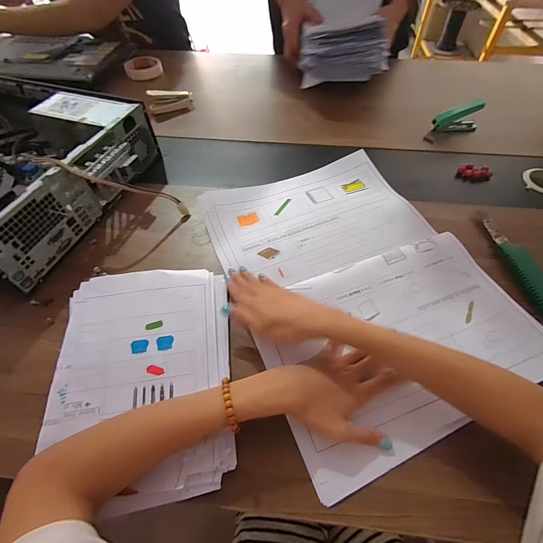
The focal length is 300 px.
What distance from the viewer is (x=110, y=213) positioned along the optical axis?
1.631 ft

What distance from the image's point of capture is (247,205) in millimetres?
497

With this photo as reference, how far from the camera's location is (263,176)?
2.301 ft

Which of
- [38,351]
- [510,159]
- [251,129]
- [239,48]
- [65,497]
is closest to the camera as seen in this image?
[65,497]

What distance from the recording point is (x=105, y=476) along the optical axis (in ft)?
0.820

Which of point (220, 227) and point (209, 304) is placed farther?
point (220, 227)

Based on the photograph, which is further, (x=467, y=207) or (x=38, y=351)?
(x=467, y=207)

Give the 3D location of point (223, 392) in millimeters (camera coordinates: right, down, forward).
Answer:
(-43, 109, 276)

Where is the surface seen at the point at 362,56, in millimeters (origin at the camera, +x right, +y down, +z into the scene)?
(191, -450, 634)

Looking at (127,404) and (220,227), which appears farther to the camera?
(220,227)

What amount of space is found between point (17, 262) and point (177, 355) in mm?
235

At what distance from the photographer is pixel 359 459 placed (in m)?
0.296

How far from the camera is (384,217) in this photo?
45.8 centimetres

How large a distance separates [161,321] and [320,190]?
12.74 inches

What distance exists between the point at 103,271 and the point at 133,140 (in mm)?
232

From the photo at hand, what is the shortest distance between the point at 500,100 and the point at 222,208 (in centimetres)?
74.8

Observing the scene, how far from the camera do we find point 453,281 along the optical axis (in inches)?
15.35

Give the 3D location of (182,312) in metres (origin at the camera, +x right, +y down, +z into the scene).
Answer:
(-0.106, 0.048, 0.368)

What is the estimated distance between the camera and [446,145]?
2.094 ft

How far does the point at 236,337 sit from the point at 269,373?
8.3 cm

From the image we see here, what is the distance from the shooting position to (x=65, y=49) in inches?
31.68

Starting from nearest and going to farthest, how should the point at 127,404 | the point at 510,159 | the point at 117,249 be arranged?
the point at 127,404 → the point at 117,249 → the point at 510,159

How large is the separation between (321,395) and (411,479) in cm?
11.5
